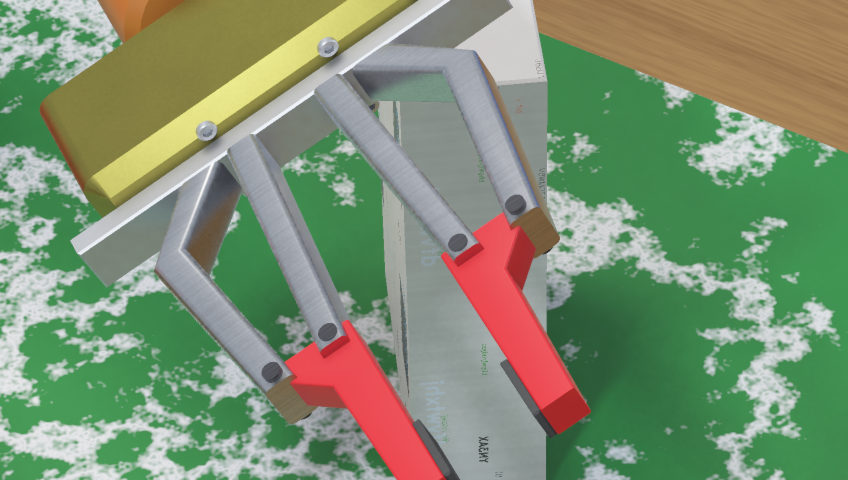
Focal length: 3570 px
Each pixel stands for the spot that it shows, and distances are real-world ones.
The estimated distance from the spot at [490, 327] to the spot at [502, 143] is 0.05 m.
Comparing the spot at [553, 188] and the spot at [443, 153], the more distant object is the spot at [553, 188].
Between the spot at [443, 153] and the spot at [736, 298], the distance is 0.19 m.
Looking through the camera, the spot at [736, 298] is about 1.11 m away.
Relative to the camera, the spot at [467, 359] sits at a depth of 1.02 m.
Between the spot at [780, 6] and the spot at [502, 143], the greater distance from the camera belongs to the spot at [780, 6].
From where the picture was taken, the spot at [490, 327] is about 0.76 m away.
